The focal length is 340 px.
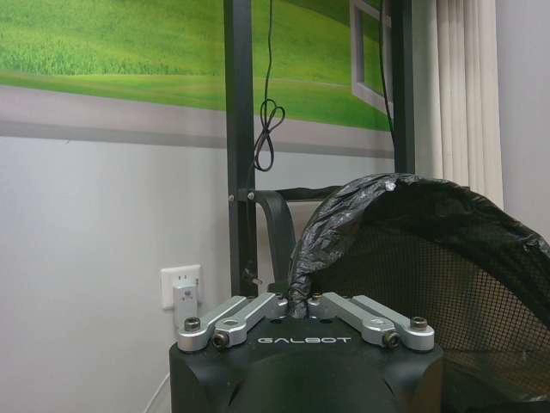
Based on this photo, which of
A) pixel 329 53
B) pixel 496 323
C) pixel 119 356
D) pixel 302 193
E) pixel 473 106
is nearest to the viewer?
pixel 496 323

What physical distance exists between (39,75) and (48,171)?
0.17 m

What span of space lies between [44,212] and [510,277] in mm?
679

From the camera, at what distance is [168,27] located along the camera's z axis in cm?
70.2

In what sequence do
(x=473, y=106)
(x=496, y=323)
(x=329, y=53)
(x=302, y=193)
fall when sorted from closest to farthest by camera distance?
(x=496, y=323)
(x=302, y=193)
(x=329, y=53)
(x=473, y=106)

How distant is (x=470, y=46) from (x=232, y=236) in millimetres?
971

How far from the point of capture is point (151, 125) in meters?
0.69

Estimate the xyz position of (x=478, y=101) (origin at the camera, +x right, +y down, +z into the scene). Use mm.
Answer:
(641, -349, 1062)

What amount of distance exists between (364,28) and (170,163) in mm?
724

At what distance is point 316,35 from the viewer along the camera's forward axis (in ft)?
2.98

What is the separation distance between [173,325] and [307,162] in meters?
0.51

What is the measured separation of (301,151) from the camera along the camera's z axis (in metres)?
0.88

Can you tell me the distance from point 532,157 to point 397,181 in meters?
1.15

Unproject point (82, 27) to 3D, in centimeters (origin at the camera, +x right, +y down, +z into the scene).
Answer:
(-35.8, -33.8, 61.8)

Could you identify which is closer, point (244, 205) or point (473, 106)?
point (244, 205)

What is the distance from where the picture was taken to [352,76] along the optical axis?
0.98 meters

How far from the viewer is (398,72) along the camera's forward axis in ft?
3.04

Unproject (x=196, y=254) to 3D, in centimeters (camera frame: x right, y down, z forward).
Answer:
(-17.3, 9.4, 73.6)

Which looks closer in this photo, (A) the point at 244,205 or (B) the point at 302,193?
(B) the point at 302,193

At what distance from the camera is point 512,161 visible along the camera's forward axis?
44.79 inches

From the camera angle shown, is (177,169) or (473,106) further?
(473,106)

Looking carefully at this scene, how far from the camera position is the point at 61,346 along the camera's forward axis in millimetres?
606

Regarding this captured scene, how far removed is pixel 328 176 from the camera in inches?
36.70
